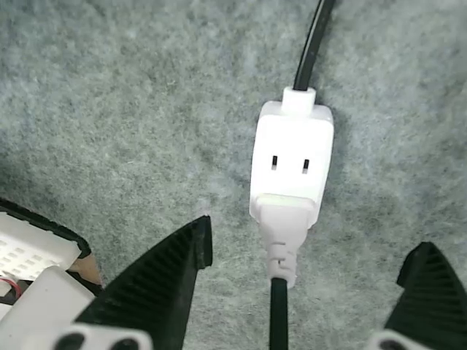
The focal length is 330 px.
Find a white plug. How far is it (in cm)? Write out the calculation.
Position in the image: (292, 149)
Opposite edges: (274, 277), (301, 91)
Size in pixels = √((301 − 274)² + (277 − 91)²) = 188 px
Real size ≈ 6.7 cm
Depth = focal length × real size / size in pixels = 330 × 6.7 / 188 = 11.8 cm
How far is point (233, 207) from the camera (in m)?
0.168
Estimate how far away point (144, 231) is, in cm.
18.7
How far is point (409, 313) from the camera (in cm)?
8.2
